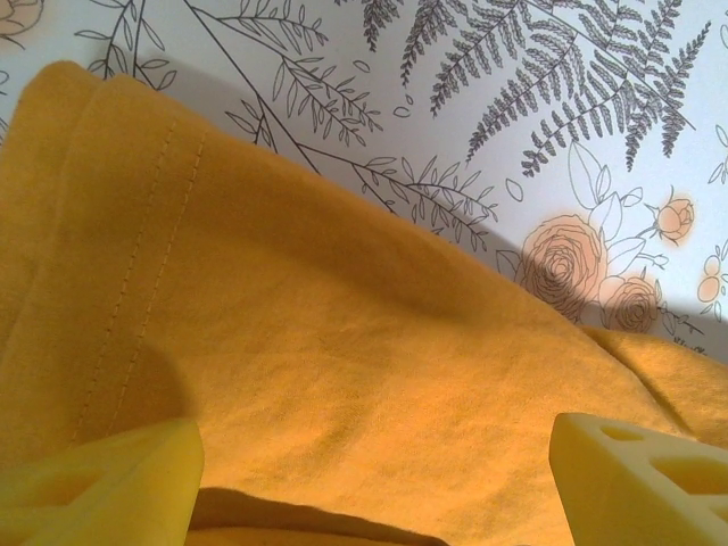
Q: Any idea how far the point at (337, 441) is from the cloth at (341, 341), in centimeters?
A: approx 2.8 cm
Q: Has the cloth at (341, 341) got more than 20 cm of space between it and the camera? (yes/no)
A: no
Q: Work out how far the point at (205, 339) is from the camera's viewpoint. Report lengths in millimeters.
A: Looks like 103 mm.
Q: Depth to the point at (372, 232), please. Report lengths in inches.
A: 4.4 in or so.
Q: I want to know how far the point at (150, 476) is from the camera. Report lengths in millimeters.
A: The camera is 74 mm from the point at (150, 476).
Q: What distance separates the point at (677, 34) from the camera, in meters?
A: The camera is 0.157 m from the point at (677, 34).
